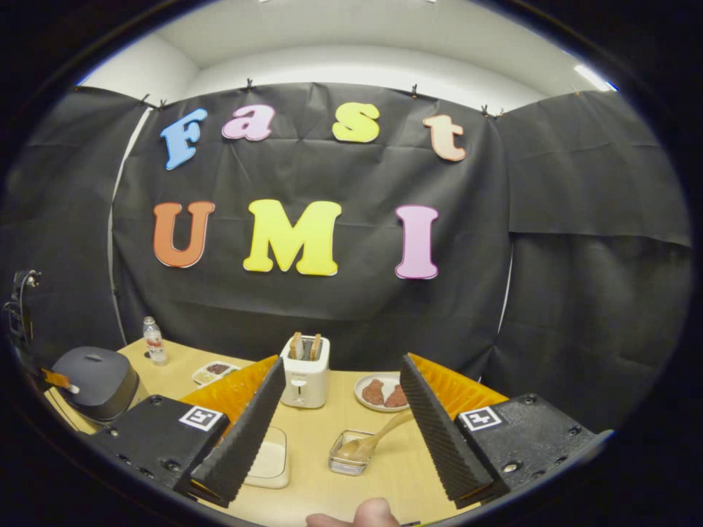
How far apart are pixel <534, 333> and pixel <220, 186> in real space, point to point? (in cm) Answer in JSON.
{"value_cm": 142.0}
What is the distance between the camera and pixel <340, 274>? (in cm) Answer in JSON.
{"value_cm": 85.4}
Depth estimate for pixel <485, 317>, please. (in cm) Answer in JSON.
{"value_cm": 87.9}
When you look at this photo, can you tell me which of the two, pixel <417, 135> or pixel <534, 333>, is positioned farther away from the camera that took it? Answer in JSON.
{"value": "pixel <417, 135>"}
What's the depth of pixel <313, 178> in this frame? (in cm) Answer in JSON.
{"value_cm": 84.8}
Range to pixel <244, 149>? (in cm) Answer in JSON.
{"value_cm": 79.0}
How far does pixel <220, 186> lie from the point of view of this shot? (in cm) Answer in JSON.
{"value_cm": 78.2}
